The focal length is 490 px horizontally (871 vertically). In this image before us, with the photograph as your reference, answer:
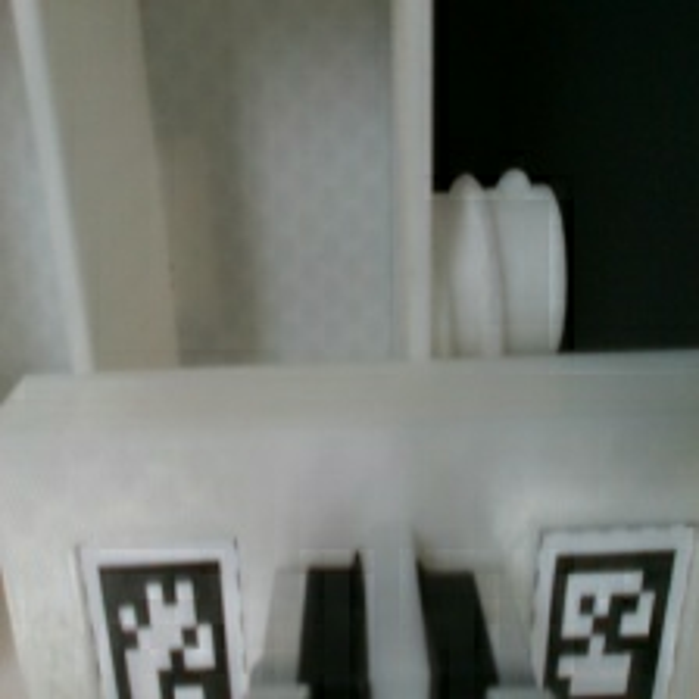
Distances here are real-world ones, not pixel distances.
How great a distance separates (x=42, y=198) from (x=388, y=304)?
0.288 feet

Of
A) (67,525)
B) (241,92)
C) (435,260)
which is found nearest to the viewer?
(67,525)

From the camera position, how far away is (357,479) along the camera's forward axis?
6.8cm

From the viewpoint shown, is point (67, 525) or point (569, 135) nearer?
point (67, 525)

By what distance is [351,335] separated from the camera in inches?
5.29

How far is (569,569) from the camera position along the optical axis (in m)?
0.07

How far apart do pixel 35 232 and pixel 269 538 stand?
0.299ft

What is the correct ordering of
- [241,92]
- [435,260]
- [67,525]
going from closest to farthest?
1. [67,525]
2. [435,260]
3. [241,92]

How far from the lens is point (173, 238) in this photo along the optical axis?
0.415 ft

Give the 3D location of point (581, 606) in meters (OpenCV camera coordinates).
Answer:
(0.034, 0.022, 0.074)

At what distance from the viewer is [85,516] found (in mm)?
68

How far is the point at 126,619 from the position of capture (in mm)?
72

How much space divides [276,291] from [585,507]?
84mm

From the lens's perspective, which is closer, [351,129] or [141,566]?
[141,566]

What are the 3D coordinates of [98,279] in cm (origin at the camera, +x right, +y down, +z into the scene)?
(-4.8, -0.7, 9.3)

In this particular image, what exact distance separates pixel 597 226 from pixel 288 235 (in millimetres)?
80

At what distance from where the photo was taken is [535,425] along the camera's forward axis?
67 mm

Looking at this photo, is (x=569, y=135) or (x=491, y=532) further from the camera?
(x=569, y=135)

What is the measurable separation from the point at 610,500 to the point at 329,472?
3.9cm

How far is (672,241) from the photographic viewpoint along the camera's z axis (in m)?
0.13

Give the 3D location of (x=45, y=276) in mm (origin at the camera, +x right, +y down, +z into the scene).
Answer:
(-78, -10, 125)

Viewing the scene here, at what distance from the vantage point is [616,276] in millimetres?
131
